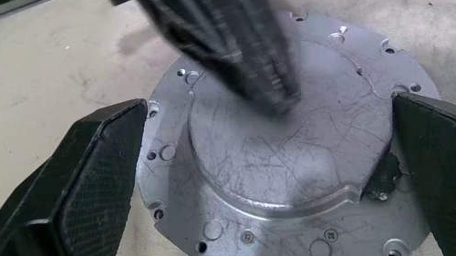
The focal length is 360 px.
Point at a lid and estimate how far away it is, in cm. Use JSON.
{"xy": [297, 178], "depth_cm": 8.9}
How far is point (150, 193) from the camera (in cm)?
9.7
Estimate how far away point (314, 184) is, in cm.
8.7
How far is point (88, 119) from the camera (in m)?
0.083
